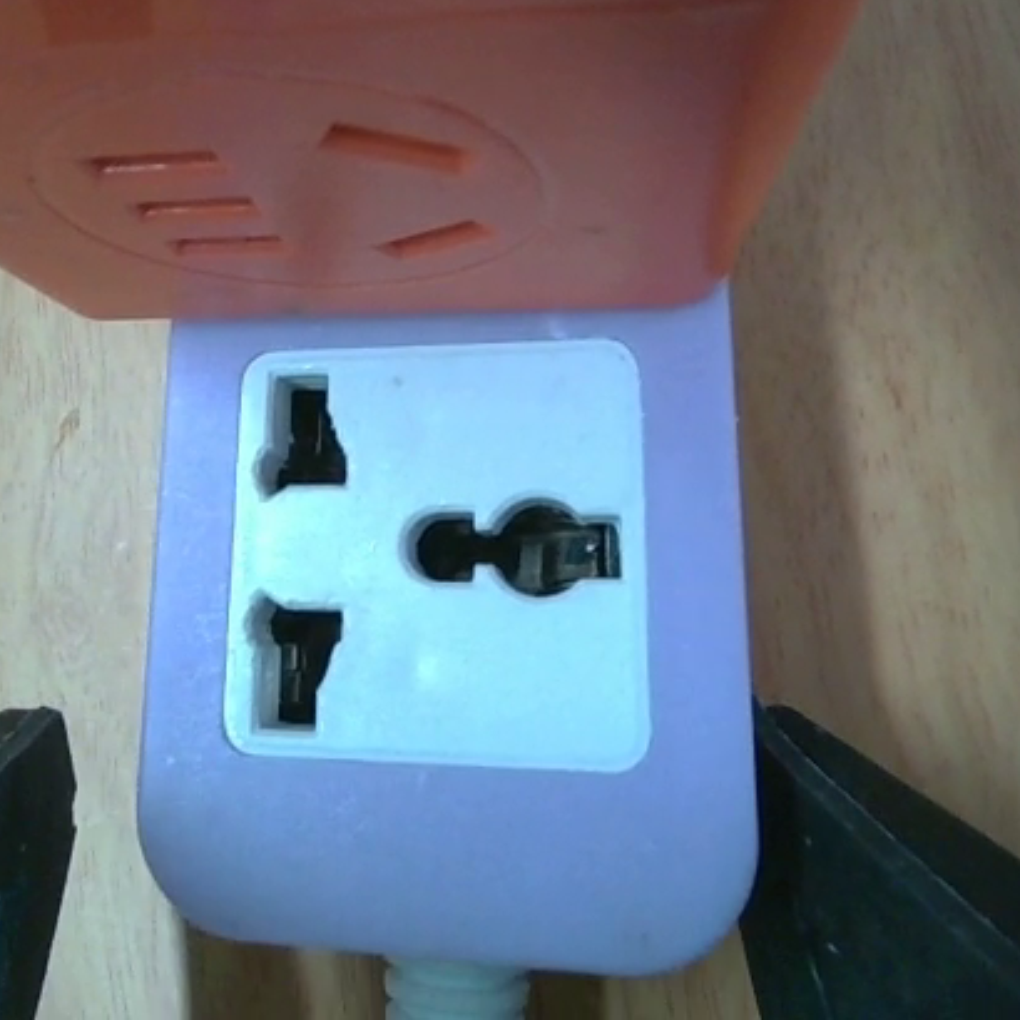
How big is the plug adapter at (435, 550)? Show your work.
Physical size ≈ 5.1 cm
Edges: (425, 317), (453, 959)
Apparent size = √((453 − 425)² + (959 − 317)²) = 643 px
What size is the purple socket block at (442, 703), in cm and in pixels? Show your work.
Physical size ≈ 5.1 cm
Edges: (425, 317), (454, 959)
Apparent size = √((454 − 425)² + (959 − 317)²) = 643 px
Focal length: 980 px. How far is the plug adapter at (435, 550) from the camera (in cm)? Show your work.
Distance from the camera = focal length × physical size / apparent size = 980 × 5.1 / 643 = 7.8 cm
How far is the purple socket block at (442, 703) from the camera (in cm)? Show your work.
Distance from the camera = focal length × physical size / apparent size = 980 × 5.1 / 643 = 7.8 cm
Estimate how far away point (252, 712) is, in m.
0.080
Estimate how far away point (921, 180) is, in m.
0.107
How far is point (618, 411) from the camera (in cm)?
7.9
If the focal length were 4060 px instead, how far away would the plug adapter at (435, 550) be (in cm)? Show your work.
Distance from the camera = focal length × physical size / apparent size = 4060 × 5.1 / 643 = 32.2 cm
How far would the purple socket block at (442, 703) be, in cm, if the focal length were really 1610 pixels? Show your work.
Distance from the camera = focal length × physical size / apparent size = 1610 × 5.1 / 643 = 12.8 cm
